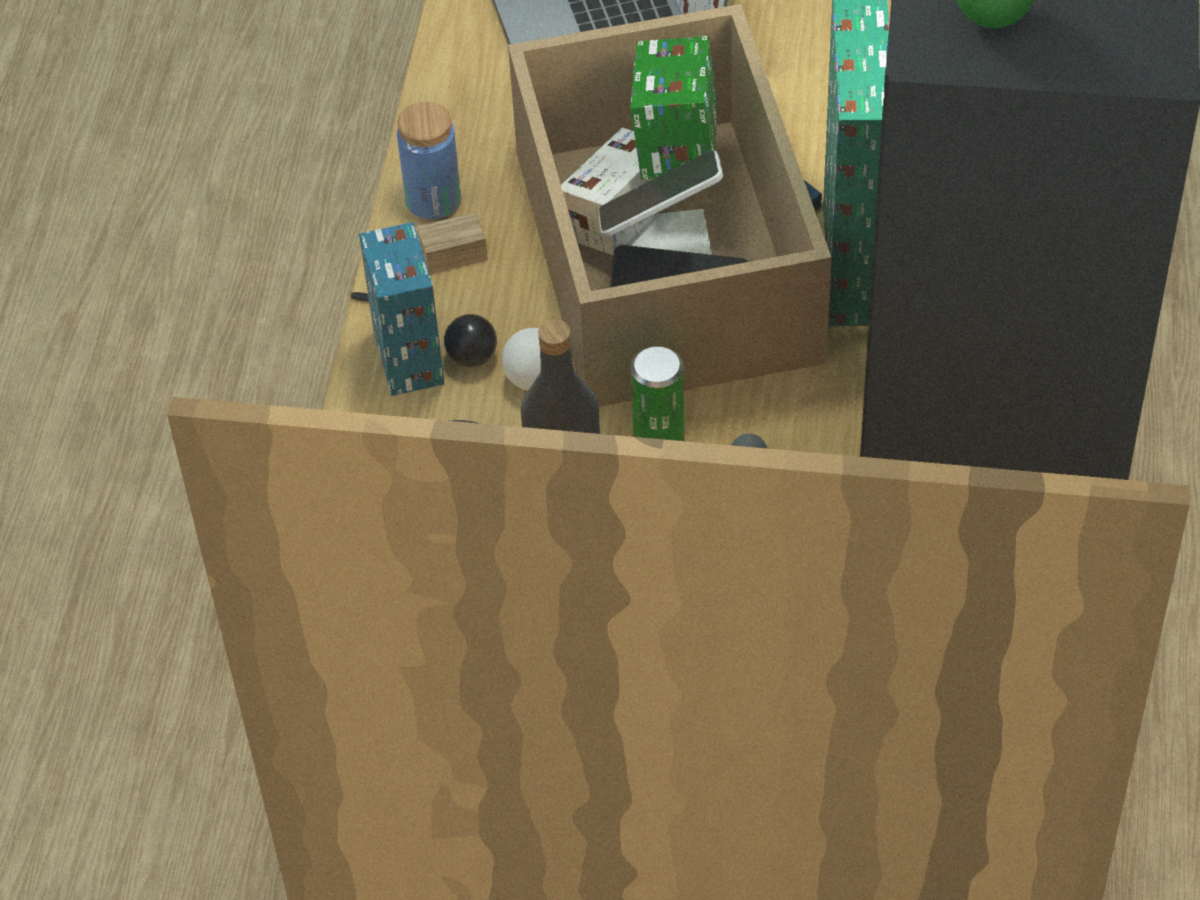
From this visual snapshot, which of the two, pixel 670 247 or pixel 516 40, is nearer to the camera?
pixel 670 247

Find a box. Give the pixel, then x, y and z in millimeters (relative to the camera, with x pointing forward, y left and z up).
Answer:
[672, 103], at (2957, -76, 362)

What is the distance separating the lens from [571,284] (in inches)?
113.77

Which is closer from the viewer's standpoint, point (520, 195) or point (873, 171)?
point (873, 171)

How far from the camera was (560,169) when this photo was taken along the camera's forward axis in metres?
3.183

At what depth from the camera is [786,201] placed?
2977 millimetres

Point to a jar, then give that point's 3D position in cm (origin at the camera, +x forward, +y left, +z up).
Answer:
(428, 160), at (306.5, 18.6, 31.3)

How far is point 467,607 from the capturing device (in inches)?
101.52

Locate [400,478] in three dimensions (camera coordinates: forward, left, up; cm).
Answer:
(243.4, 17.2, -2.4)

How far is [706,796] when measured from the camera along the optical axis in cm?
278.7

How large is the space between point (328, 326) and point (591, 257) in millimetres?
1005

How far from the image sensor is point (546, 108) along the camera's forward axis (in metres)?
3.139

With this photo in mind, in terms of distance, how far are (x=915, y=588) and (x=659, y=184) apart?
0.684 m

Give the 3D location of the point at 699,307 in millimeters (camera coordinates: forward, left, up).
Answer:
(2886, -101, 145)

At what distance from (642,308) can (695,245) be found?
22.7 centimetres

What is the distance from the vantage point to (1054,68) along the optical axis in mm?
2355

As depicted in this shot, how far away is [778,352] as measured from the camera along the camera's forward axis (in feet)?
9.746

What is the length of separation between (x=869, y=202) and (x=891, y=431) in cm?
28.1

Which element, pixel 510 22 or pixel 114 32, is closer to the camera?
pixel 510 22
